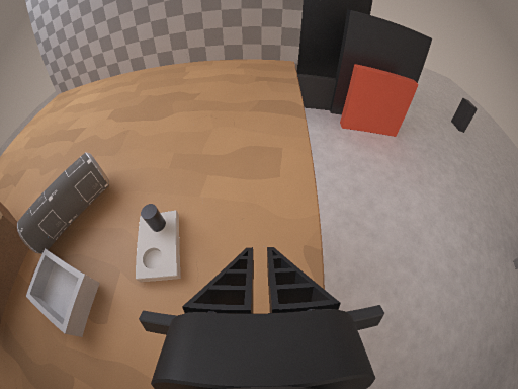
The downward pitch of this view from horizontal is 53 degrees.
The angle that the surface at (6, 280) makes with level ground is 90 degrees.
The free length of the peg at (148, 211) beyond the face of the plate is 2.3 cm.
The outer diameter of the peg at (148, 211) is 1.6 cm.
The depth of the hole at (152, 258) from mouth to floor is 0.5 cm.
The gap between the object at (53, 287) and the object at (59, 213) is 0.9 cm.
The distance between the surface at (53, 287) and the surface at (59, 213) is 8.2 cm.
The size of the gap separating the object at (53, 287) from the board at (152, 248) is 4.8 cm.
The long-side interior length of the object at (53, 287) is 6.9 cm.
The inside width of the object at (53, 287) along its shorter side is 4.9 cm.
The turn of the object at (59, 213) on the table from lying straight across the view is 55 degrees.
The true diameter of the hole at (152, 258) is 2.0 cm.
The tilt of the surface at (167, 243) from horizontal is 0 degrees.
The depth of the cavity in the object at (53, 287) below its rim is 1.8 cm.
